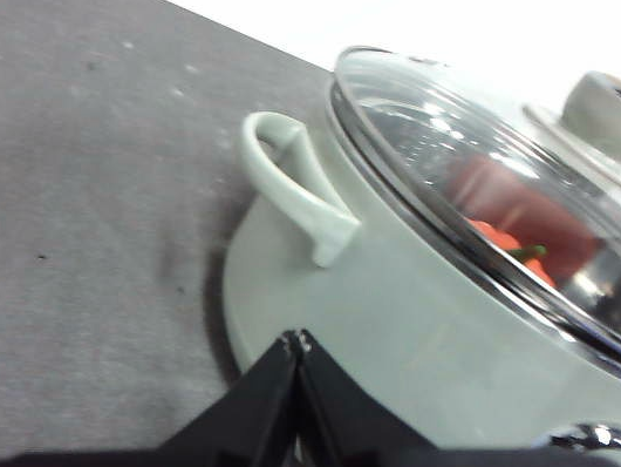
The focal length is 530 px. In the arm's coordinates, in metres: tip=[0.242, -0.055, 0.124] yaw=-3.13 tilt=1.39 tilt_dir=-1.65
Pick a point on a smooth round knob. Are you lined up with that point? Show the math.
Smooth round knob: pixel (613, 117)
Going straight down, the gripper lands: below the picture
Gap right in the picture ≈ 0.109 m
Gap up in the picture ≈ 0.116 m
Picture right, in the arm's axes = (cos(yaw), sin(yaw)) = (cos(-3.13), sin(-3.13)) = (-1.000, -0.012)
Picture up, in the arm's axes = (-sin(yaw), cos(yaw)) = (0.012, -1.000)
Move = gap right · picture right + gap up · picture up = 0.109 · (-1.000, -0.012) + 0.116 · (0.012, -1.000) = (-0.108, -0.117) m
Goal = tip + move = (0.242, -0.055) + (-0.108, -0.117) = (0.134, -0.172) m
Distance to move = √((-0.108)² + (-0.117)²) = 0.159 m
Lined up (within 0.02 m)? 0.159 ≥ 0.02, so no
